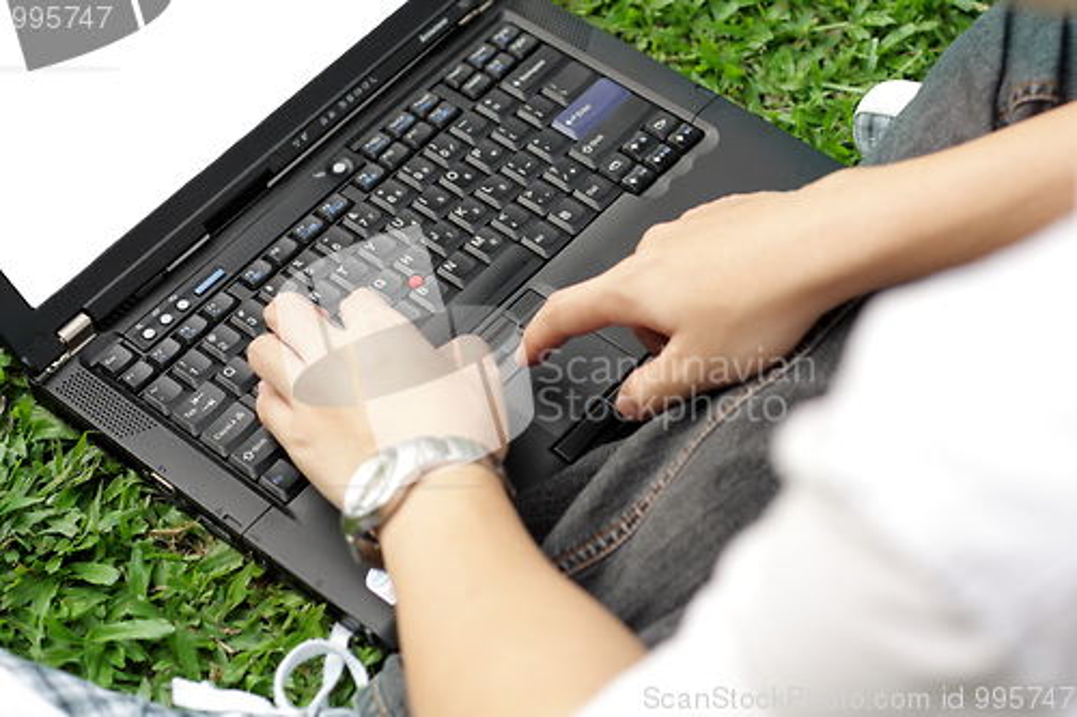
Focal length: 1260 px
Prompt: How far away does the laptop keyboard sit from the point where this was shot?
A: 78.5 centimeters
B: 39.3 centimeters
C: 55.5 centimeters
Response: C

